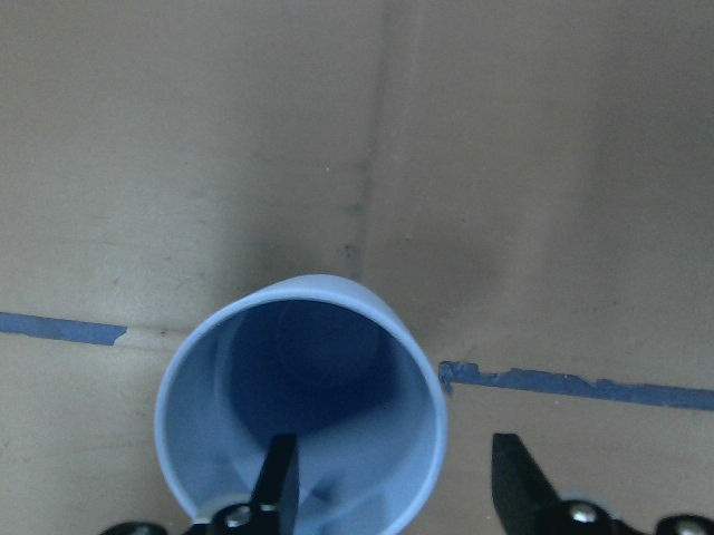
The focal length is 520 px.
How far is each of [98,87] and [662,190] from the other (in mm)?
258

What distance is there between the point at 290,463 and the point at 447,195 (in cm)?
14.1

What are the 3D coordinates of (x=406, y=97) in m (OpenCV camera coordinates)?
(0.020, -0.075, 0.230)

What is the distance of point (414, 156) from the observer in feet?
0.76

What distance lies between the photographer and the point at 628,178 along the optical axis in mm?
234

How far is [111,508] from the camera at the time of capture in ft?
0.84

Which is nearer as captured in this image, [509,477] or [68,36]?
[509,477]

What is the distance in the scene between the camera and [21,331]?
0.799 ft

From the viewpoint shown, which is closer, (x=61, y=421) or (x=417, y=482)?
(x=417, y=482)

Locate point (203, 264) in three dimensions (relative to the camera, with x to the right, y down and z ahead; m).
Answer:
(-0.073, -0.001, 0.239)

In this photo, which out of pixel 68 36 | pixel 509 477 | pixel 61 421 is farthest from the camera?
pixel 61 421

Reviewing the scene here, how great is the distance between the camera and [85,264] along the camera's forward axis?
240 mm

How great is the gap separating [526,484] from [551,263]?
13.5 centimetres

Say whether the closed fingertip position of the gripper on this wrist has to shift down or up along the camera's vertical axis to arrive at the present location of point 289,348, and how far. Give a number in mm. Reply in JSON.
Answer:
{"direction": "up", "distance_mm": 20}

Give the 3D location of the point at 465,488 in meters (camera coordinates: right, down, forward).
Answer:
(0.051, 0.109, 0.252)

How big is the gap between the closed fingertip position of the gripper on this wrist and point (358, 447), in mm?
34

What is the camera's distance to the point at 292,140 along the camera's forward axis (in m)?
0.23

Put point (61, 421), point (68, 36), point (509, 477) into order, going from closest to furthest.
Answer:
point (509, 477) < point (68, 36) < point (61, 421)

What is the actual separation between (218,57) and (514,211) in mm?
150

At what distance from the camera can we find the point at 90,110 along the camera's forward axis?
231 mm

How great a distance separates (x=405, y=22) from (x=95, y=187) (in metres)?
0.16

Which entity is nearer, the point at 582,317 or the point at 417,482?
the point at 417,482

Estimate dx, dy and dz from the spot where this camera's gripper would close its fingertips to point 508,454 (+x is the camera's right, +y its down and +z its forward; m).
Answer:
(0.028, -0.008, -0.020)

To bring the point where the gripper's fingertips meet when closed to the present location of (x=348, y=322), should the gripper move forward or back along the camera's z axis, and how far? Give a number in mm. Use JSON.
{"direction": "forward", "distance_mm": 79}

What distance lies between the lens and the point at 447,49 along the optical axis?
227mm

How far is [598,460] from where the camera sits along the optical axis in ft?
0.82
